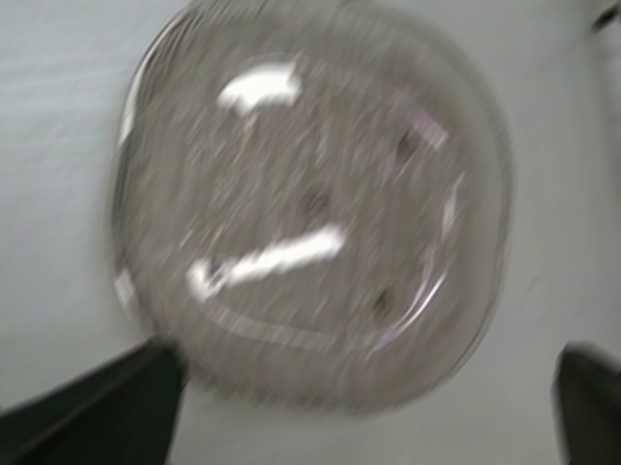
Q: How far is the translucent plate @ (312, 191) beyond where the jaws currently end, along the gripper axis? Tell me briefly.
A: Something like 11.2 cm.
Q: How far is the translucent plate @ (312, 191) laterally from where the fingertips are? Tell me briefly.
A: Estimate: 2.4 cm to the left.
